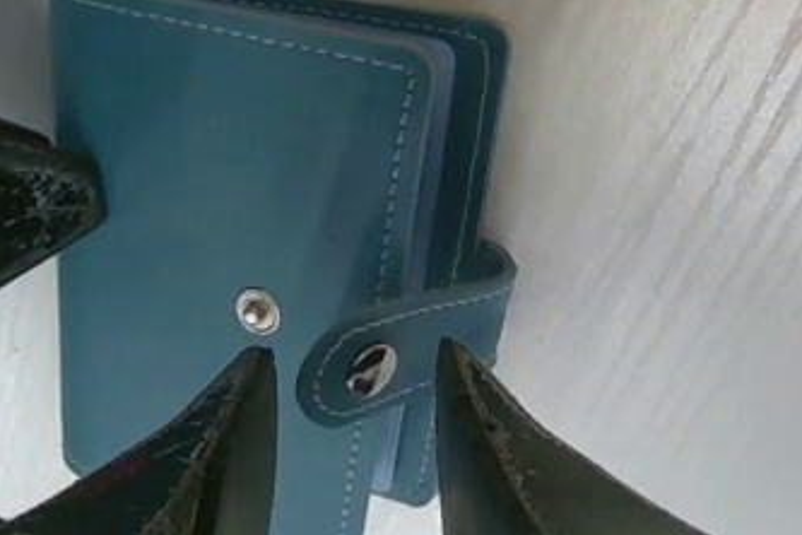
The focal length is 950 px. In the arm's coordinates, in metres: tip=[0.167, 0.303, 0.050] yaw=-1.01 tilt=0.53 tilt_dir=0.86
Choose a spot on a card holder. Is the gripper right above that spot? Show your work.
Card holder: at (292, 145)
Where the gripper would land: (356, 365)
Gap right in the image ≈ -0.016 m
Gap up in the image ≈ 0.030 m
Image right, in the arm's axes = (cos(yaw), sin(yaw)) = (cos(-1.01), sin(-1.01)) = (0.532, -0.847)
Image up, in the arm's axes = (-sin(yaw), cos(yaw)) = (0.847, 0.532)
Move = gap right × image right + gap up × image up = -0.016 × (0.532, -0.847) + 0.030 × (0.847, 0.532) = (0.017, 0.030) m
Goal = tip + move = (0.167, 0.303) + (0.017, 0.030) = (0.184, 0.333) m
Distance to move = √(0.017² + 0.030²) = 0.034 m
Lined up (within 0.02 m)? 0.034 ≥ 0.02, so no
